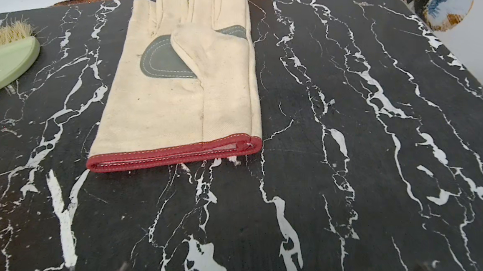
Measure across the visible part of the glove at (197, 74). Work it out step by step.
Real size ≈ 13.1 cm
Opposite edges: (112, 83), (254, 69)
Apparent size = √((254 - 112)² + (83 - 69)²) = 143 px
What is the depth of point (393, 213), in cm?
18.7
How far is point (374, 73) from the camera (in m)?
0.276
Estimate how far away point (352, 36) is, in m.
0.318
